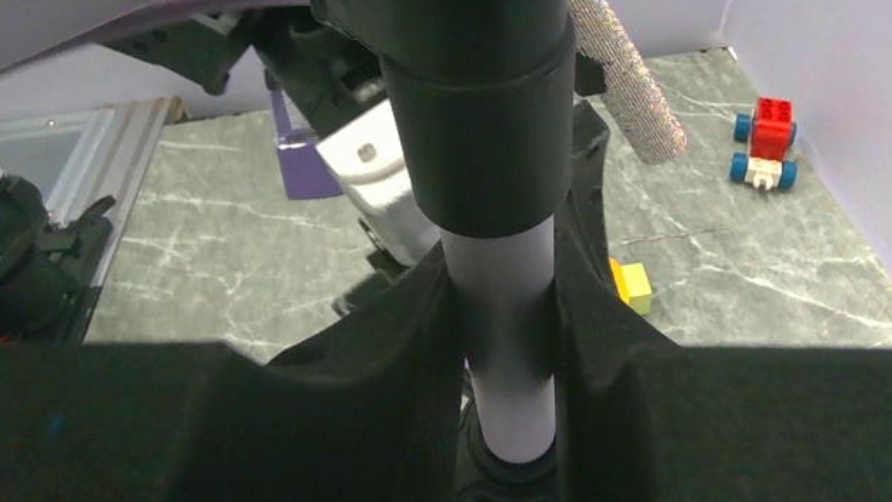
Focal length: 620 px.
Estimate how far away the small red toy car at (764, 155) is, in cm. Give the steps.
Actual span ≈ 9.0 cm
Edges: (761, 187), (770, 99)
Span in the image = √((770 − 761)² + (187 − 99)²) = 88 px
Distance = focal length × actual span ÷ span in the image = 620 × 9.0 ÷ 88 = 63.4 cm
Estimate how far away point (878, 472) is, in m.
0.03
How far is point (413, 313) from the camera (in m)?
0.09
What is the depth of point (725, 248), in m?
0.58
